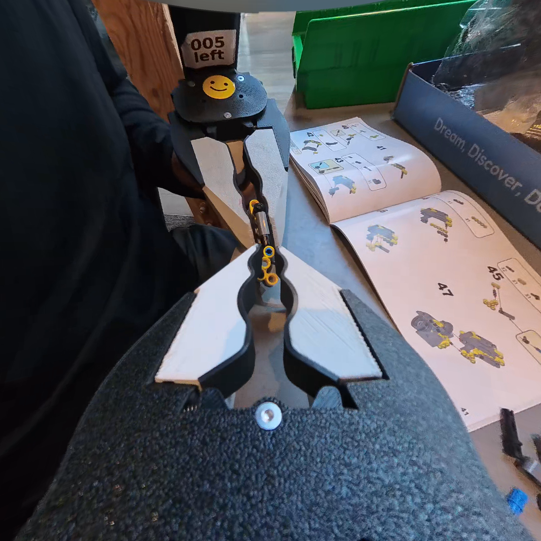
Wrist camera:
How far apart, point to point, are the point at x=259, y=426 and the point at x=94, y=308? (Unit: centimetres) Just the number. 19.7
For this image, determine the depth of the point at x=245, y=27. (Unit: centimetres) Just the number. 341.5
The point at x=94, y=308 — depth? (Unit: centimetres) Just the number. 18.6
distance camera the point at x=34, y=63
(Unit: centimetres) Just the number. 14.0
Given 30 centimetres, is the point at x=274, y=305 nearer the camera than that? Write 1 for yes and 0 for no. 1
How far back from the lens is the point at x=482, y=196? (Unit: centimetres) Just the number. 23.3
